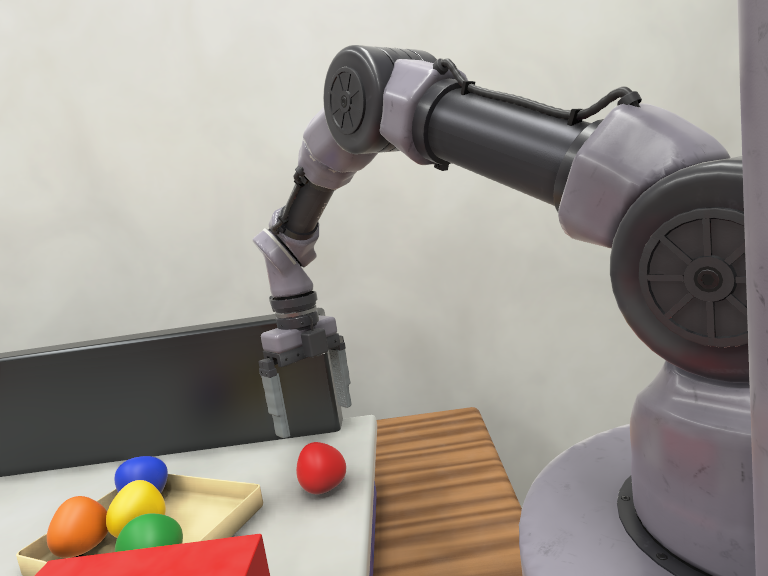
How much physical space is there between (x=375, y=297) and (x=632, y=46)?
107.7 cm

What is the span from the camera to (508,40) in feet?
4.959

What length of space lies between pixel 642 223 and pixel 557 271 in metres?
1.410

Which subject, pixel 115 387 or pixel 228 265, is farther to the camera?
pixel 228 265

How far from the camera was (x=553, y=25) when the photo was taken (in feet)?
4.933

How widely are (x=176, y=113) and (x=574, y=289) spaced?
1.357m

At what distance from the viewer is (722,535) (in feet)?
0.859

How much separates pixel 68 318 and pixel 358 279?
0.958 m

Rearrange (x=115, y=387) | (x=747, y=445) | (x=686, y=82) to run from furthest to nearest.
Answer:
(x=686, y=82) → (x=115, y=387) → (x=747, y=445)

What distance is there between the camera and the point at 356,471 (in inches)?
33.70

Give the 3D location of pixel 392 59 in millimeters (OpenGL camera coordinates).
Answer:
(8, 206, -459)

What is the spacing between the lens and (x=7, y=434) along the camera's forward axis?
1029 mm

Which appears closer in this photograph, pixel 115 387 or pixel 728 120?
pixel 115 387

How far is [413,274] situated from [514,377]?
18.90 inches

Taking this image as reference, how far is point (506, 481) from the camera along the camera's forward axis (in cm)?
104.0

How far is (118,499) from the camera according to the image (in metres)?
0.731

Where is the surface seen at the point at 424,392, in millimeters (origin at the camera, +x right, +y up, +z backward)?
(135, -347, -1692)

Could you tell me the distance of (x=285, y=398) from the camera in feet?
3.316

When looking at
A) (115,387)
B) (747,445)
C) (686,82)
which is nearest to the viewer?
(747,445)

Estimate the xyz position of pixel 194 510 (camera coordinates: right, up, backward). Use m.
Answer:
(-0.299, -0.351, -0.804)

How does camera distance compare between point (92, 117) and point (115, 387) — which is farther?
point (92, 117)

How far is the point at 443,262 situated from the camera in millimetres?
1621

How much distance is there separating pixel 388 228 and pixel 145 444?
2.992ft
